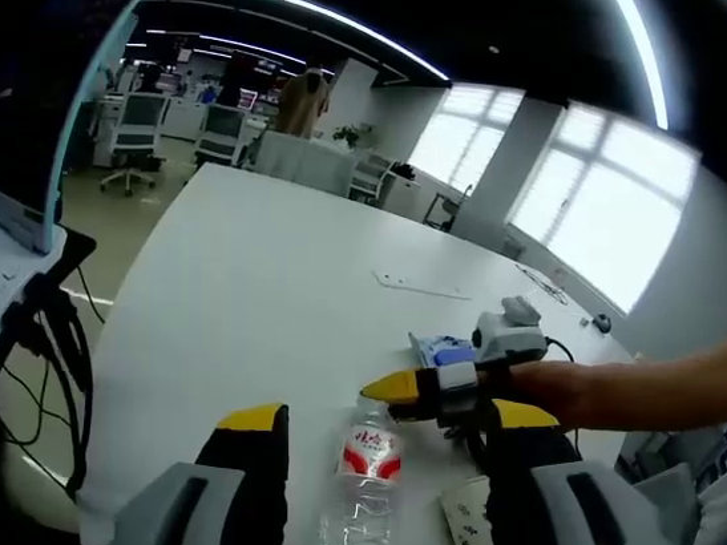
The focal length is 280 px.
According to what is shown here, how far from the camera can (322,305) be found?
42.0cm

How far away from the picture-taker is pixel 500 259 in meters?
1.448

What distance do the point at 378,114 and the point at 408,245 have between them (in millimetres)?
5829

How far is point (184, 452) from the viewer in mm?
155

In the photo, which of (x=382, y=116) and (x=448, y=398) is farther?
(x=382, y=116)

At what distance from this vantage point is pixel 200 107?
12.388 feet

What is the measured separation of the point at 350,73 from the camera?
484.2cm

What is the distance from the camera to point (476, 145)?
3.392 m

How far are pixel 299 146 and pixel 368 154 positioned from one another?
2.464m

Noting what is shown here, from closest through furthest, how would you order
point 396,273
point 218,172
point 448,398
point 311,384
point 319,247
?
point 448,398 → point 311,384 → point 319,247 → point 396,273 → point 218,172

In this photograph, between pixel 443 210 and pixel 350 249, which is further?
pixel 443 210

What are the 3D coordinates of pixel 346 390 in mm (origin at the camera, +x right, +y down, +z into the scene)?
(-21, 132, 297)

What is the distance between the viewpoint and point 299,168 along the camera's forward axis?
108.6 cm

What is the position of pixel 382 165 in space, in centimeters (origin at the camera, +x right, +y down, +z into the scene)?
(21.7, -135.5, 335.9)

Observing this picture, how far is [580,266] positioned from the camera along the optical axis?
2077 millimetres

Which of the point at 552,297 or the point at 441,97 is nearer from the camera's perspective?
the point at 552,297

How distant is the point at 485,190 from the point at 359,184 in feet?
5.139

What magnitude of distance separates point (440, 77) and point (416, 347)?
199.97 inches

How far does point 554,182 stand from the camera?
2378 mm

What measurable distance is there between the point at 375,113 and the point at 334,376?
21.064 feet

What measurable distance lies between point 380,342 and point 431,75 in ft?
17.567

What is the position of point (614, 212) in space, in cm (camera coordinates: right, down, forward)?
(231.9, -60.6, 177.8)

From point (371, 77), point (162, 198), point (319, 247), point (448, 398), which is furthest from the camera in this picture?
point (371, 77)
